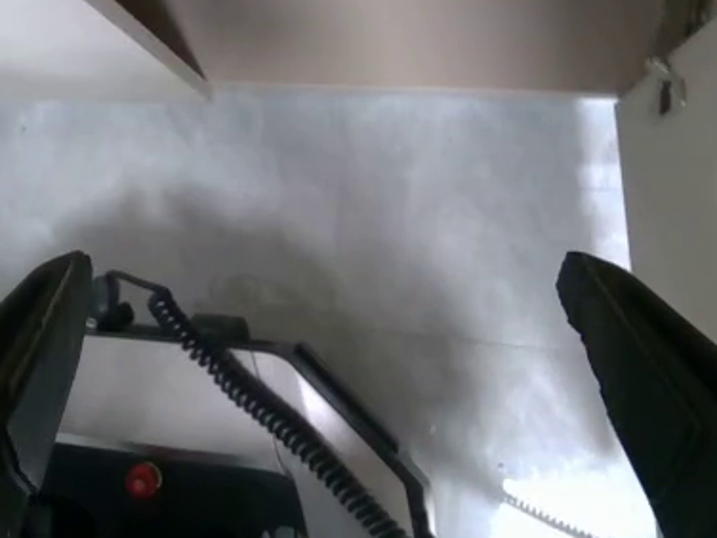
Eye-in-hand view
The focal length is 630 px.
### Does the surface at (x=61, y=498) lie beyond 30 centimeters of the camera? Yes or no?
yes

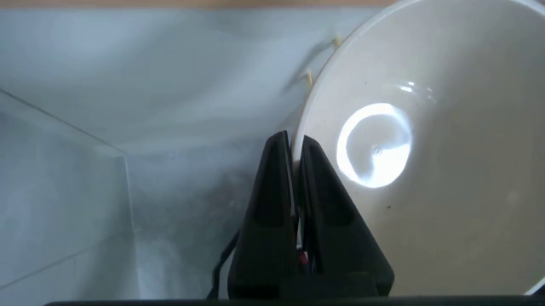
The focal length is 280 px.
### Does the bowl at (x=426, y=161) lie beyond 7.2 centimeters of the camera? Yes or no?
yes

